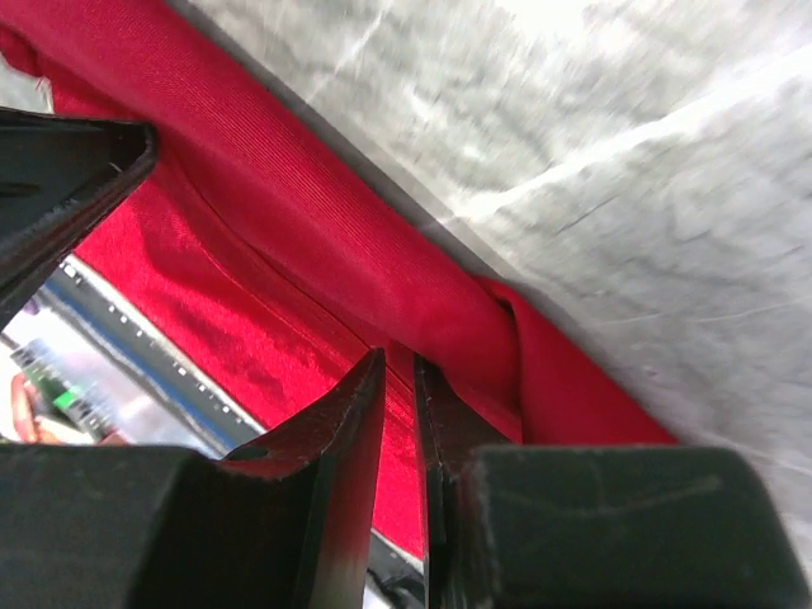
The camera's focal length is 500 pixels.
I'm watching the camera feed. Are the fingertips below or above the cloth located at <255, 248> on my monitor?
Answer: below
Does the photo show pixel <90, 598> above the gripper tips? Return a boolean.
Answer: false
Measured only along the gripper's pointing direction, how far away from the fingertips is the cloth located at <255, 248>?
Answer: approximately 0.030 m
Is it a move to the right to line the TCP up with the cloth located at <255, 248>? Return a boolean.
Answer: false
